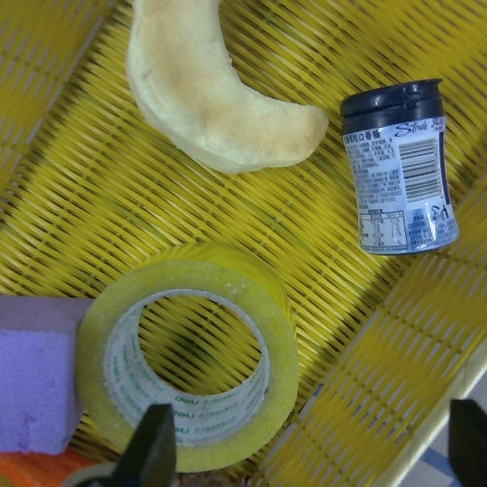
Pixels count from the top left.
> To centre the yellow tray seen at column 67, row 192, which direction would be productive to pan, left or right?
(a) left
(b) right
a
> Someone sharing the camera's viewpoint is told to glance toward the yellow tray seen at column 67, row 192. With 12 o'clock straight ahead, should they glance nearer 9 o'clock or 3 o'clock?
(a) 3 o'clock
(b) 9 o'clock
b
